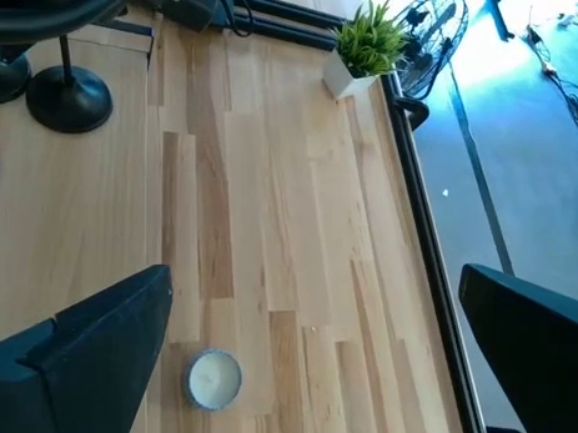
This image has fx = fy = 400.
- Estimate the straight-line distance from the gripper tips to the small blue-and-white candle cup. A rough figure will do.
- The gap is 38 cm.
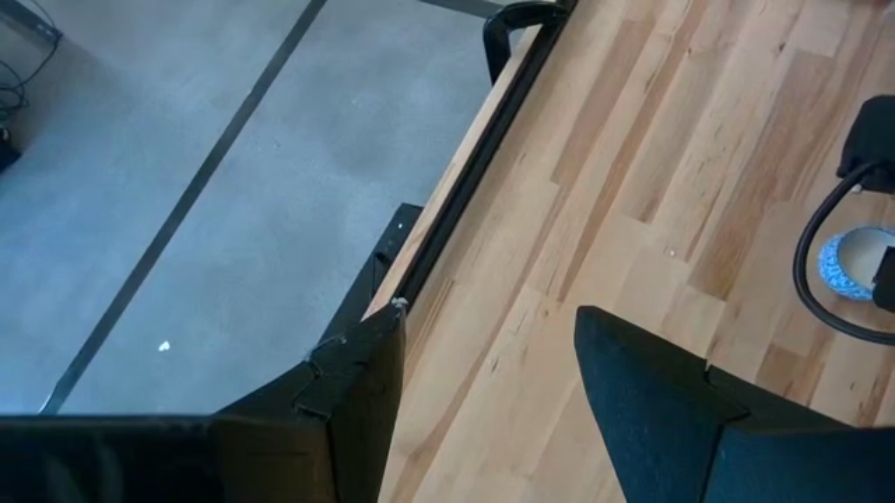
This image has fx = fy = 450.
- Estimate the straight-line distance from the gripper tips to the blue-patterned candle cup. A rough figure will do.
- The gap is 44 cm.
